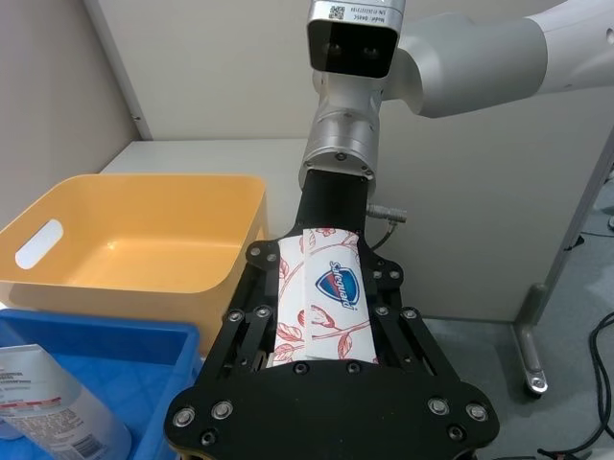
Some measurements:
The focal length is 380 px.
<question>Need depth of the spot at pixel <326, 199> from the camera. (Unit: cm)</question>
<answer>23.8 centimeters</answer>
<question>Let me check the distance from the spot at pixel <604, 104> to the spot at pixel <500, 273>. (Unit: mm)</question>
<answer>481 millimeters</answer>
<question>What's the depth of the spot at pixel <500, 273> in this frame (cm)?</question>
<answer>102.3 centimeters</answer>
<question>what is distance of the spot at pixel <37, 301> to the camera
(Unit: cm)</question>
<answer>38.2 centimeters</answer>
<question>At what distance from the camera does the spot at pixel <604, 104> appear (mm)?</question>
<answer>696 millimeters</answer>
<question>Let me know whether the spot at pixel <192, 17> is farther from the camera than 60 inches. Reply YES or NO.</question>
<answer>NO</answer>
